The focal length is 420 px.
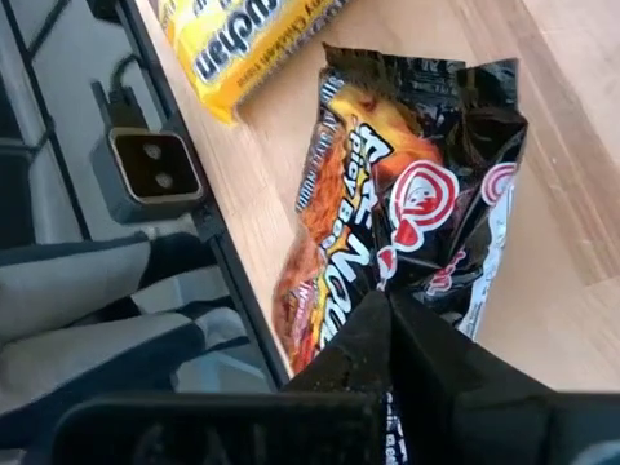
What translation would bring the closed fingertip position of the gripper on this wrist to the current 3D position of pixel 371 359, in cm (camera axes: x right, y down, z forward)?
(-0.9, 0.2, -4.1)

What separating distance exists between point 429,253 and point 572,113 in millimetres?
86

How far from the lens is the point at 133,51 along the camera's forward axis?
282 millimetres

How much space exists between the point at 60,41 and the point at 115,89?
2.041 m

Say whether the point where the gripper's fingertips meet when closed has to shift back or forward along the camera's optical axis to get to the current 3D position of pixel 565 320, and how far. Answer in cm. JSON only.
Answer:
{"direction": "forward", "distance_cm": 4.2}

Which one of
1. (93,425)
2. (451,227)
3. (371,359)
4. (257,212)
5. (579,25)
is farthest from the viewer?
(257,212)

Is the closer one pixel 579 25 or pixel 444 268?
pixel 444 268

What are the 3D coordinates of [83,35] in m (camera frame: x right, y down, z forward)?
(-0.927, -0.809, 1.783)

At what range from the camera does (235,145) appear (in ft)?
0.789

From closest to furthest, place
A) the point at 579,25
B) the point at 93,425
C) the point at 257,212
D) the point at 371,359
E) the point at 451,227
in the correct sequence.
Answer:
1. the point at 93,425
2. the point at 371,359
3. the point at 451,227
4. the point at 579,25
5. the point at 257,212

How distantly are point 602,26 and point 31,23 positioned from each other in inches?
98.31

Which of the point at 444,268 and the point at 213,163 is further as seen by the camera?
the point at 213,163

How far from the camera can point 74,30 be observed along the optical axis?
1.817m

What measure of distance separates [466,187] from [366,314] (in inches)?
1.78

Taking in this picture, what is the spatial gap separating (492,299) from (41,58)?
239.3 centimetres

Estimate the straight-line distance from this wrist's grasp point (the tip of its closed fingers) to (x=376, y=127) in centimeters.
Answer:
5.4

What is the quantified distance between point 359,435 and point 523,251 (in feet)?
0.473

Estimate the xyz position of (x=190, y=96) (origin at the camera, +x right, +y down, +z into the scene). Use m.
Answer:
(-0.071, -0.082, 0.257)

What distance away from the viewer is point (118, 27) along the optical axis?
0.303 m

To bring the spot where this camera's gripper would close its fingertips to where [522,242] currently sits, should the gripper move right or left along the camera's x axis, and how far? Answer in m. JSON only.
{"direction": "right", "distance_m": 0.063}

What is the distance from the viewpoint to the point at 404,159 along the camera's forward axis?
114 mm

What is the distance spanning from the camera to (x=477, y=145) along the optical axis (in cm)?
10.6

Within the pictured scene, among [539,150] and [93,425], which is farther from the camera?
[539,150]

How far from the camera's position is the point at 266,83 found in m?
0.222

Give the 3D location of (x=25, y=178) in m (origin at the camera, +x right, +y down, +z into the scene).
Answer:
(-1.368, -0.259, 2.113)

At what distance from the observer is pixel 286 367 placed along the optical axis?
235 mm

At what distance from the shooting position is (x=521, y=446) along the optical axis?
3.9cm
